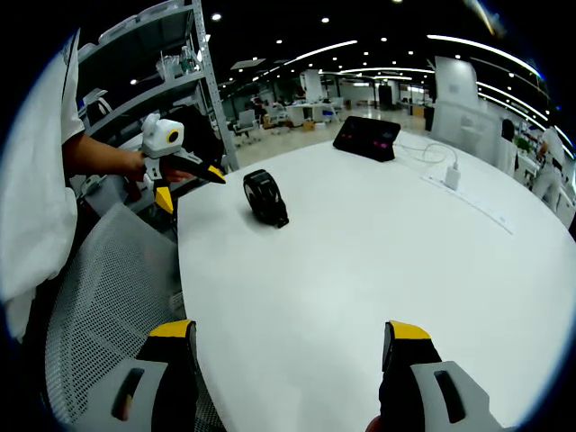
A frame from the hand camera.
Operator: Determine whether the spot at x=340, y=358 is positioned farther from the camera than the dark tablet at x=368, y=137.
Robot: nope
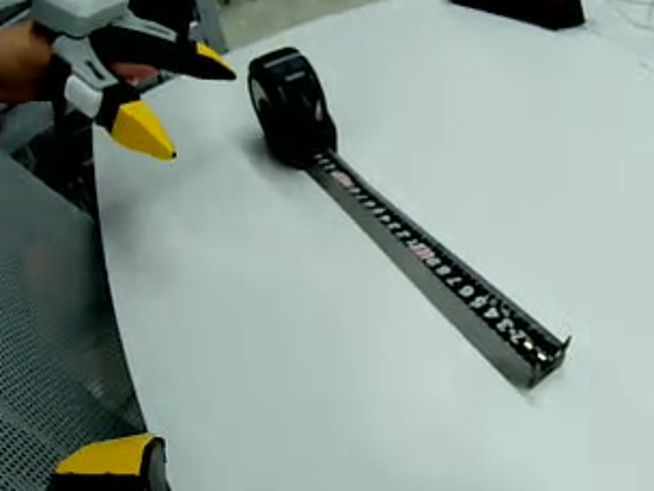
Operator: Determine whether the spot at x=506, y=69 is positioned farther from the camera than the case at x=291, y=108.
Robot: yep
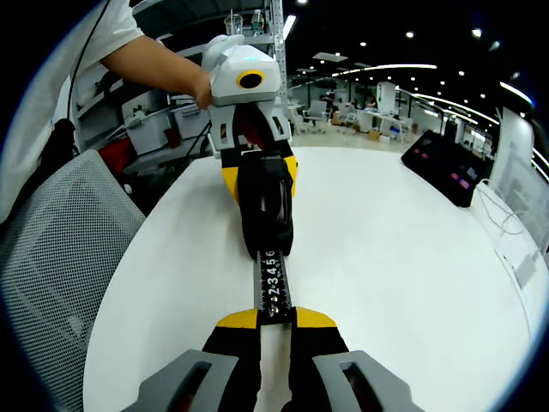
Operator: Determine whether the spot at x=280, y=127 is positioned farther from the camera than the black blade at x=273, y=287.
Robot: yep
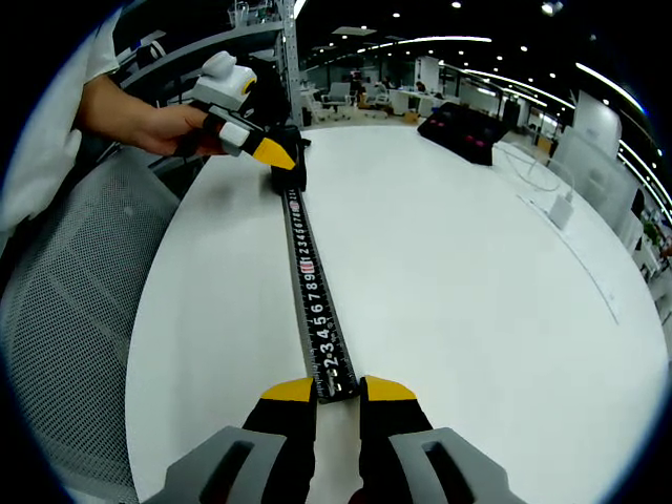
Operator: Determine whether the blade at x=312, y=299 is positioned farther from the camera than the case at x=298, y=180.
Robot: nope
